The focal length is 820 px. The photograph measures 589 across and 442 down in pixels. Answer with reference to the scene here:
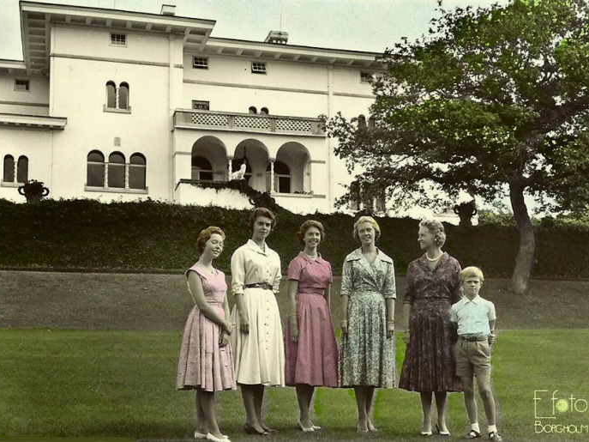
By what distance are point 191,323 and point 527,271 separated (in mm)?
9992

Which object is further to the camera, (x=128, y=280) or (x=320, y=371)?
(x=128, y=280)

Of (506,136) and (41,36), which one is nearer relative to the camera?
(506,136)

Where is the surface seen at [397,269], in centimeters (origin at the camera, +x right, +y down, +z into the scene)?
(167, 80, 1332)

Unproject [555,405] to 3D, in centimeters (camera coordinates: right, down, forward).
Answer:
(260, 184, 819)

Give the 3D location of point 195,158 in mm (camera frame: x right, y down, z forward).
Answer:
(-2629, -1669, 21769)

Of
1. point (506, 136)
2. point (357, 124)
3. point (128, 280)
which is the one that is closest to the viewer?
point (128, 280)

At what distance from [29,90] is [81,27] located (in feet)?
11.2

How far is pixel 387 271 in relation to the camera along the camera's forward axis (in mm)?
7123

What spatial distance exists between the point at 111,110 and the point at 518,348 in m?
12.8

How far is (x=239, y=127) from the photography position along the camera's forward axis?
22.6 metres

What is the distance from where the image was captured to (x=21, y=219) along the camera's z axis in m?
15.2

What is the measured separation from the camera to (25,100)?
22.9 metres

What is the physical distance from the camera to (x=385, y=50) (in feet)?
58.1

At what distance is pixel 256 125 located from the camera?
73.7ft

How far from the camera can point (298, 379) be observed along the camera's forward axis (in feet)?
22.8

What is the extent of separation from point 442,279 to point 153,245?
8.26 m

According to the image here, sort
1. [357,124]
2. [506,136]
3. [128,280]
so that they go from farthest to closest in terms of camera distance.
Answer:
[357,124]
[506,136]
[128,280]

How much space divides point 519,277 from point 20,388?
32.0ft

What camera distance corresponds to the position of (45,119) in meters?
21.2

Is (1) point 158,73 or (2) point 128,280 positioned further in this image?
(1) point 158,73

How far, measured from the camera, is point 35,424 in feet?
24.2

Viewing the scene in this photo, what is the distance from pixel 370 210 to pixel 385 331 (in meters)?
10.4
